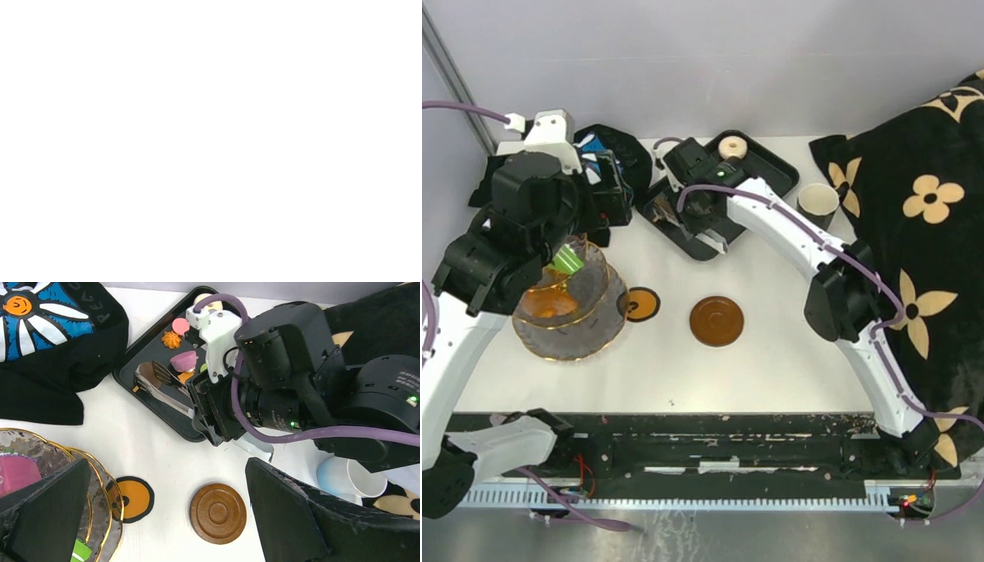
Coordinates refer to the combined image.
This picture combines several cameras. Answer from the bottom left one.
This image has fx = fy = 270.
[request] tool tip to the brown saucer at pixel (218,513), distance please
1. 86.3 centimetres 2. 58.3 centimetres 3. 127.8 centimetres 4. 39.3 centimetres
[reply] 4
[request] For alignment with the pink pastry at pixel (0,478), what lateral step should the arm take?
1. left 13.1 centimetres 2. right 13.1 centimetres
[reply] 1
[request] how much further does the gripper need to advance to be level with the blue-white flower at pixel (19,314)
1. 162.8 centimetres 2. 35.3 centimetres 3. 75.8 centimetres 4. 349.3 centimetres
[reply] 2
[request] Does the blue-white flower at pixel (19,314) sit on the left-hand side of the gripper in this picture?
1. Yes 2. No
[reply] 1
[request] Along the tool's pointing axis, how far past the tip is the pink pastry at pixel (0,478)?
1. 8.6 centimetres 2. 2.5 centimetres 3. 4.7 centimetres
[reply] 2
